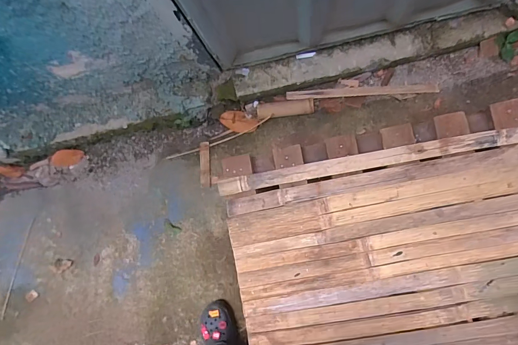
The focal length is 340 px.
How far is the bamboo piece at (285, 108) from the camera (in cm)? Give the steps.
Edge pixels: (256, 111), (314, 105)
Actual size ≈ 18.9 cm
Size in the image = sqrt((314 - 256)^2 + (111 - 105)^2) = 58 px
Depth = focal length * actual size / size in the image = 340 * 18.9 / 58 = 110.8 cm
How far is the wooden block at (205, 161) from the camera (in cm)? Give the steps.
Edge pixels: (204, 141), (206, 187)
Actual size ≈ 15.3 cm
Size in the image = sqrt((206 - 204)^2 + (187 - 141)^2) = 46 px
Depth = focal length * actual size / size in the image = 340 * 15.3 / 46 = 113.1 cm
